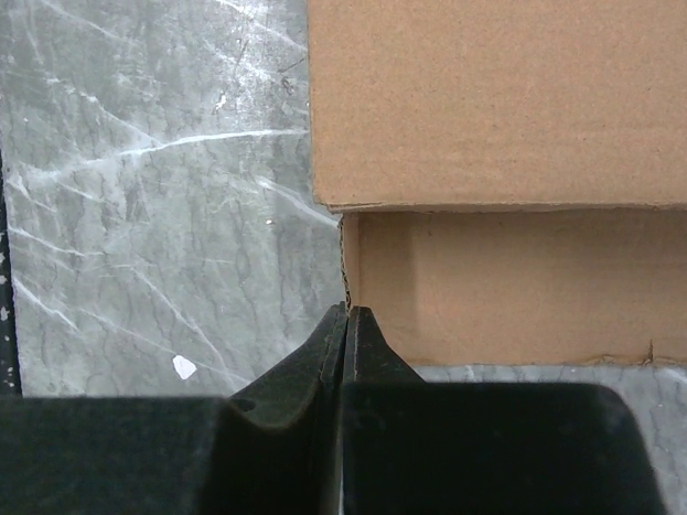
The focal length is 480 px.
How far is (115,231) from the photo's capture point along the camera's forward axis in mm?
190

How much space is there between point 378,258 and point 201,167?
0.074 m

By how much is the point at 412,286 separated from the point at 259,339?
2.49 inches

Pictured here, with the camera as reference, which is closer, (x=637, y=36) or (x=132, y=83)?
(x=637, y=36)

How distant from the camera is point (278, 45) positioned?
0.169 metres

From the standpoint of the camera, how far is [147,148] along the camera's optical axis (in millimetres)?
182

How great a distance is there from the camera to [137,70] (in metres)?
0.178

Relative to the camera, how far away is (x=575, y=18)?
0.097 metres

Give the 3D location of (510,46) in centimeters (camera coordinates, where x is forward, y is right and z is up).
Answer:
(10.0, 3.6, 4.5)

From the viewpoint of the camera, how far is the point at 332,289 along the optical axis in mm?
180

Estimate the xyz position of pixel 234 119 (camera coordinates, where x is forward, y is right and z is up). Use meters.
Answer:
(0.175, -0.039, 0.050)

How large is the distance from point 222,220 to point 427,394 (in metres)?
0.159

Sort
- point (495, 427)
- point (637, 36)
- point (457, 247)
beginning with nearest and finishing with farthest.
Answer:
1. point (495, 427)
2. point (637, 36)
3. point (457, 247)

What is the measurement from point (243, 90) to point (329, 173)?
0.267 feet

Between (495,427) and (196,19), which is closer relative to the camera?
(495,427)

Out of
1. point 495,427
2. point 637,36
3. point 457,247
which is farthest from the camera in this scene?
point 457,247

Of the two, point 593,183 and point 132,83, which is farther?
point 132,83

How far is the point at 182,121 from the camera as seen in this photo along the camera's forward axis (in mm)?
178

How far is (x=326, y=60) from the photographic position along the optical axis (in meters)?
0.107

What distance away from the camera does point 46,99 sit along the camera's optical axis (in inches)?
7.30

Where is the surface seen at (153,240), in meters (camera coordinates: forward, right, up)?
(0.188, -0.073, 0.006)

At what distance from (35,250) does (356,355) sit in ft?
0.525

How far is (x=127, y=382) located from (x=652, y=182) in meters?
0.196
